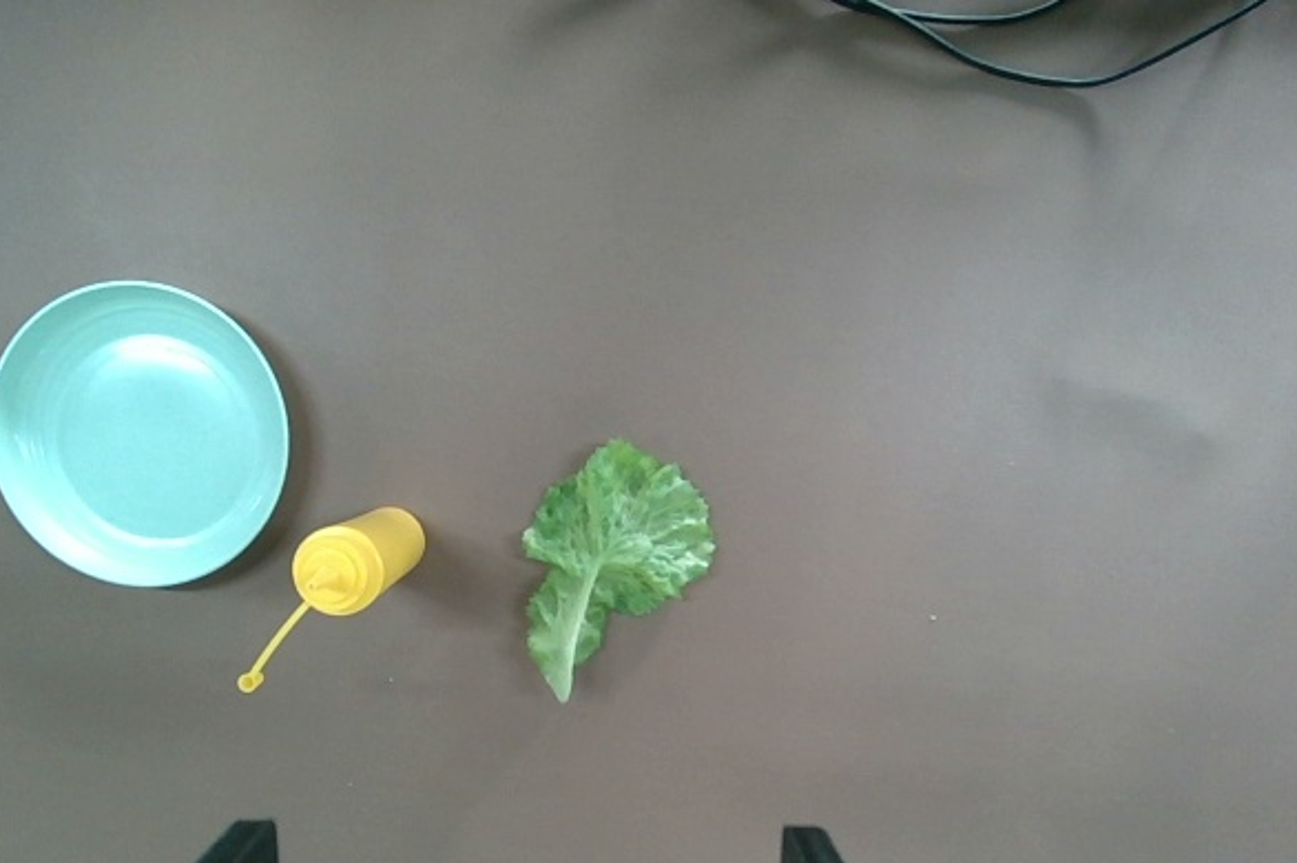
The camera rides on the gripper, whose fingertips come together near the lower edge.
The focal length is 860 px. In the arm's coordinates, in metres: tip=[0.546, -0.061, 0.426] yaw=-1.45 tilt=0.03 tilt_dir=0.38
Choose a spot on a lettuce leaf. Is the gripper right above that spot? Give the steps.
Lettuce leaf: at (611, 554)
Going straight down, the gripper lands at: (576, 569)
Offset right in the picture ≈ 0.023 m
Offset up in the picture ≈ 0.010 m
Picture right, in the arm's axes = (cos(yaw), sin(yaw)) = (cos(-1.45), sin(-1.45)) = (0.121, -0.993)
Picture up, in the arm's axes = (-sin(yaw), cos(yaw)) = (0.993, 0.121)
Move = offset right × picture right + offset up × picture up = 0.023 × (0.121, -0.993) + 0.010 × (0.993, 0.121) = (0.013, -0.022) m
Goal = tip + move = (0.546, -0.061) + (0.013, -0.022) = (0.559, -0.083) m
Distance to move = √(0.013² + (-0.022)²) = 0.026 m
Lined up (within 0.02 m)? 0.026 ≥ 0.02, so no
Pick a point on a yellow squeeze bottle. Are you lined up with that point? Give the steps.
Yellow squeeze bottle: at (357, 558)
Going straight down, the gripper lands at: (576, 569)
Offset right in the picture ≈ -0.111 m
Offset up in the picture ≈ 0.024 m
Picture right, in the arm's axes = (cos(yaw), sin(yaw)) = (cos(-1.45), sin(-1.45)) = (0.121, -0.993)
Picture up, in the arm's axes = (-sin(yaw), cos(yaw)) = (0.993, 0.121)
Move = offset right × picture right + offset up × picture up = -0.111 × (0.121, -0.993) + 0.024 × (0.993, 0.121) = (0.010, 0.113) m
Goal = tip + move = (0.546, -0.061) + (0.010, 0.113) = (0.556, 0.052) m
Distance to move = √(0.010² + 0.113²) = 0.113 m
Lined up (within 0.02 m)? 0.113 ≥ 0.02, so no
